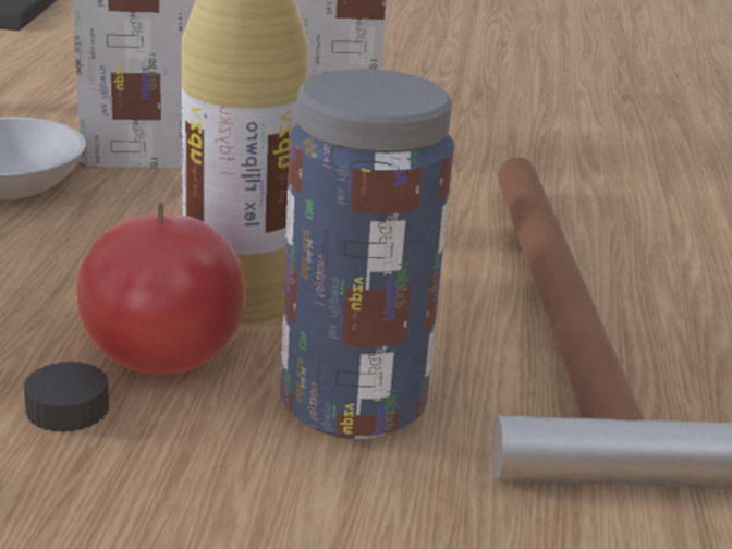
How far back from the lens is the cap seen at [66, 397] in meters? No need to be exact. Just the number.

0.51

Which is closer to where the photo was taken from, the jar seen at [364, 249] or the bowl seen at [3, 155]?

jar

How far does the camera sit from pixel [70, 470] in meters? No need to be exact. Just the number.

0.48

